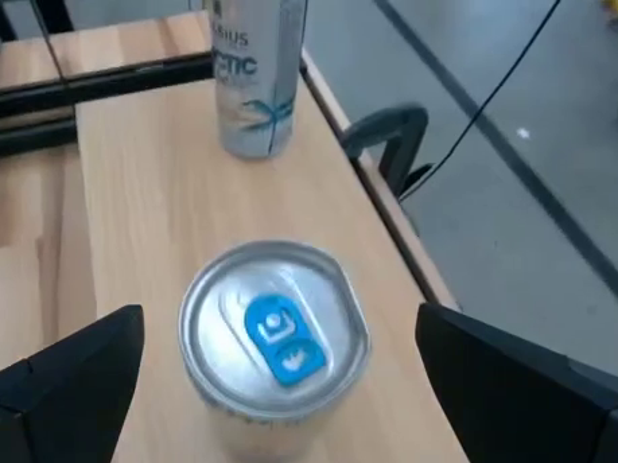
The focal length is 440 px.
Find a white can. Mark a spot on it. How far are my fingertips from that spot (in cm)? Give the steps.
Where the fingertips would meet: pixel (289, 320), depth ≈ 10.9 cm
White can: pixel (255, 67), depth ≈ 26.1 cm
Forward = object depth - fingertip depth = 26.1 - 10.9 = 15.2 cm
Right of the fingertips ≈ -0.6 cm
Down from the fingertips ≈ -12.5 cm
Distance = √(forward² + right² + down²) = √(15.2² + (-0.6)² + (-12.5)²) = 19.7 cm
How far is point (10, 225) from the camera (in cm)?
35.8
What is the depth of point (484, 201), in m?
1.417
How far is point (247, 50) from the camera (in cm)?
25.2
